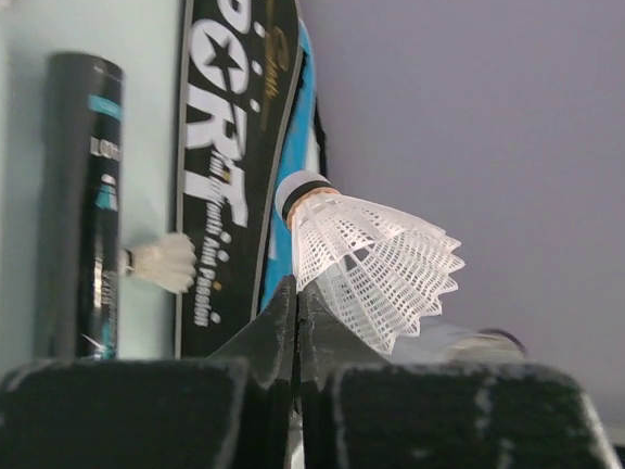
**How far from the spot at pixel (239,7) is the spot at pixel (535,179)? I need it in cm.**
59.0

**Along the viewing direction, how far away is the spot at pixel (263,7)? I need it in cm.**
66.9

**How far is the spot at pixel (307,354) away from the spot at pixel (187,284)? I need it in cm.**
42.8

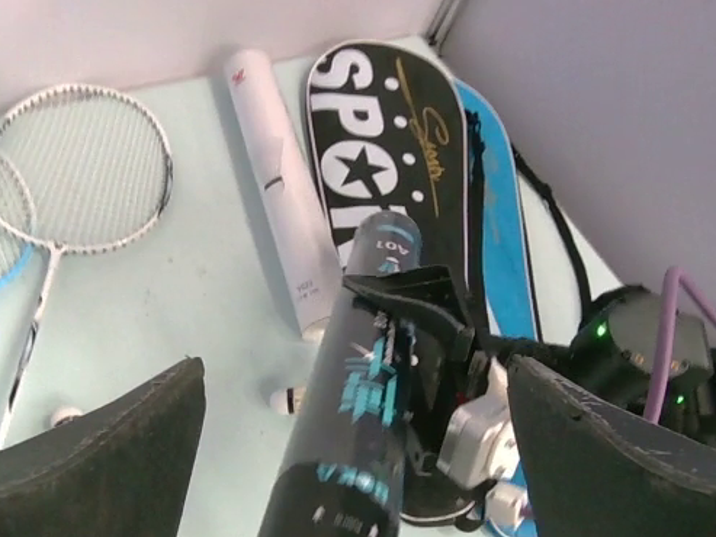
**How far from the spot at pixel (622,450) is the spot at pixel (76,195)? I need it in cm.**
66.4

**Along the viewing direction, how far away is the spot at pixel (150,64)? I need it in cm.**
73.7

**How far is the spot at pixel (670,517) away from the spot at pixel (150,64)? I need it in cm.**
78.9

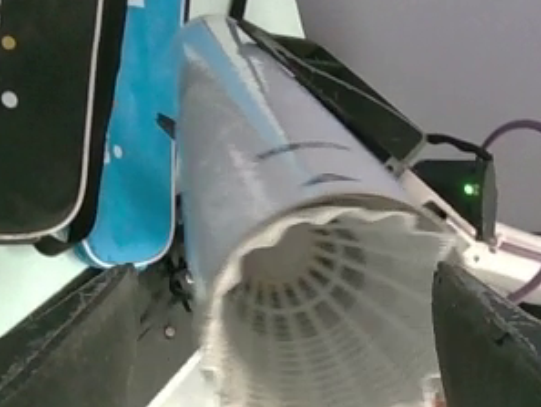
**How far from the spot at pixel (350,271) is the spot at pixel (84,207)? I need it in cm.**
37.0

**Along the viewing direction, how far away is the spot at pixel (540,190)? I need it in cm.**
89.0

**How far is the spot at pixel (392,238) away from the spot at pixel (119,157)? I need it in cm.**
44.1

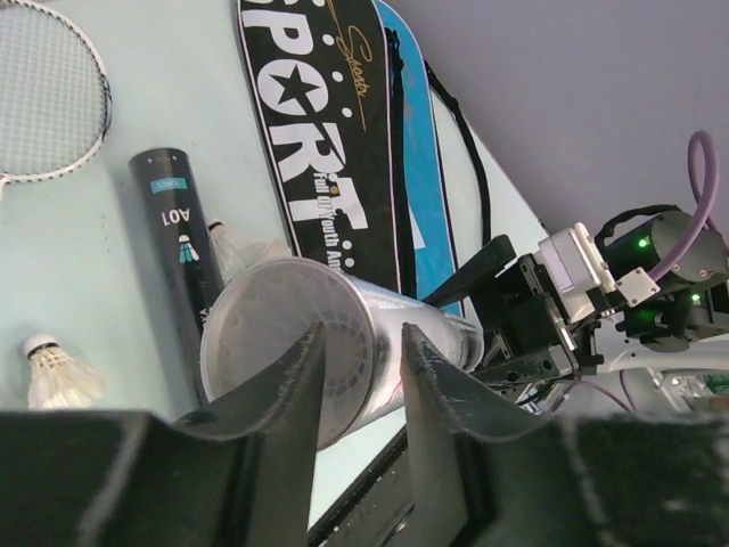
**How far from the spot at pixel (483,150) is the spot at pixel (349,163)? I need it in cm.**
30.1

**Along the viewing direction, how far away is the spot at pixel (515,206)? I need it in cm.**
82.2

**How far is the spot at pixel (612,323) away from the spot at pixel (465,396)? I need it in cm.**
55.0

